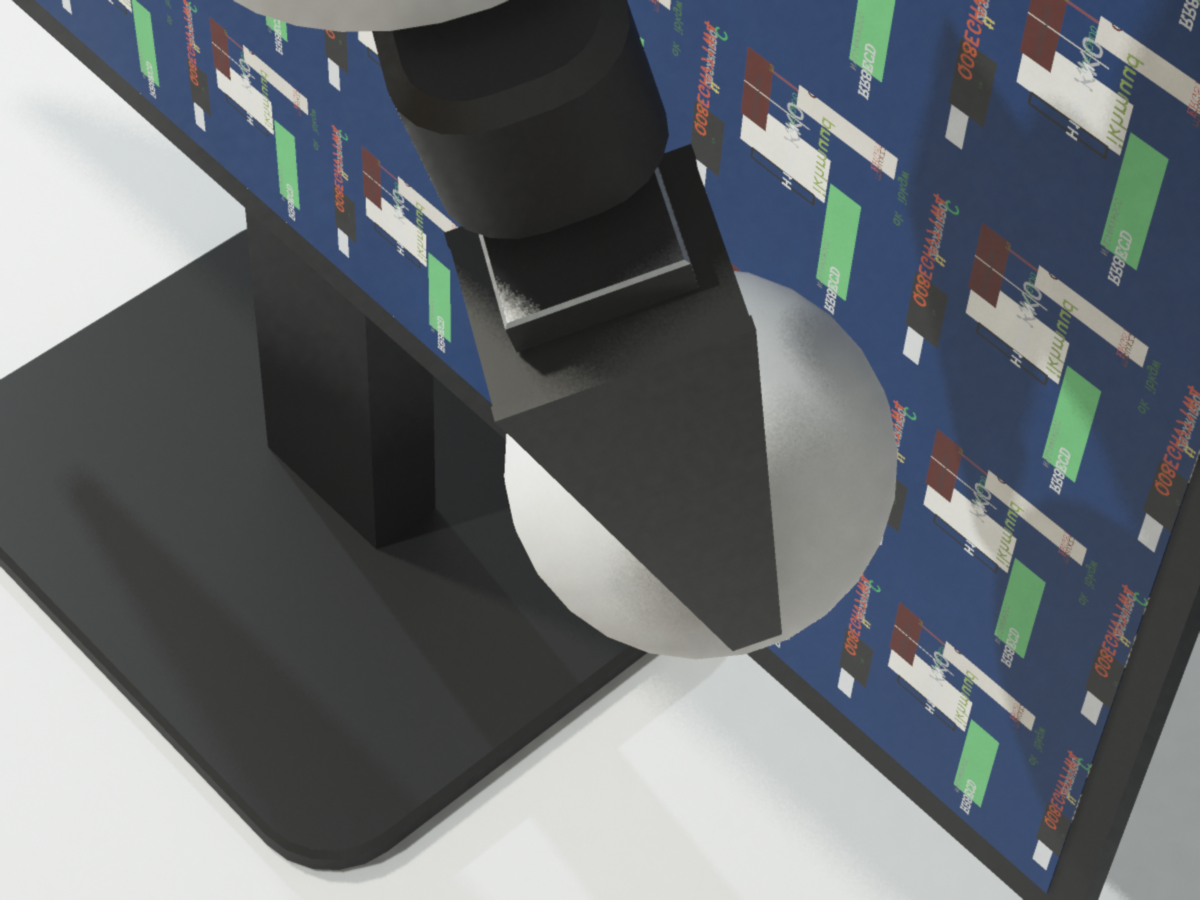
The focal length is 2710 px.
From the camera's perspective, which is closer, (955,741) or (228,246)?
(955,741)

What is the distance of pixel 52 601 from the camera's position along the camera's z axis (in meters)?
0.848

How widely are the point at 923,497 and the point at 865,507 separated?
0.141m

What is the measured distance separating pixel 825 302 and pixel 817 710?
141mm

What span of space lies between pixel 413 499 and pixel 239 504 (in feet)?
0.191

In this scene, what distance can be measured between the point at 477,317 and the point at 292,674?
51.0cm

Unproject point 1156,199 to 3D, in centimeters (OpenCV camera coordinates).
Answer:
(9.7, -4.4, 47.3)

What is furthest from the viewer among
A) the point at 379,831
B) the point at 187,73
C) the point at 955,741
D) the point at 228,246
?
the point at 228,246

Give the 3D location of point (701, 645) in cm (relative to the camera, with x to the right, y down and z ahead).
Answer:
(1.7, 3.2, 44.9)

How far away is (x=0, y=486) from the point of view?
87.5 centimetres

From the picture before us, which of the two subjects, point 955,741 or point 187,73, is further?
point 187,73

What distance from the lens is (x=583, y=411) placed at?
33.3 cm

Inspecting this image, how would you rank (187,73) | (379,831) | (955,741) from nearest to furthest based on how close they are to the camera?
(955,741)
(187,73)
(379,831)

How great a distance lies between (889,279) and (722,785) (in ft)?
1.025

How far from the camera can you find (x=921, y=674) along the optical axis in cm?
62.4

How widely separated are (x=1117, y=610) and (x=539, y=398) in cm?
25.1

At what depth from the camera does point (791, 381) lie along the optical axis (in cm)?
43.5

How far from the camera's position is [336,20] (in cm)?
32.0

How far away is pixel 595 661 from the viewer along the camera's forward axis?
0.842 metres

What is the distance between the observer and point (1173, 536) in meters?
0.523

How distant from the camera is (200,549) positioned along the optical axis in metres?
0.862

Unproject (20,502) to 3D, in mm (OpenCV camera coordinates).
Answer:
(-186, 17, 871)
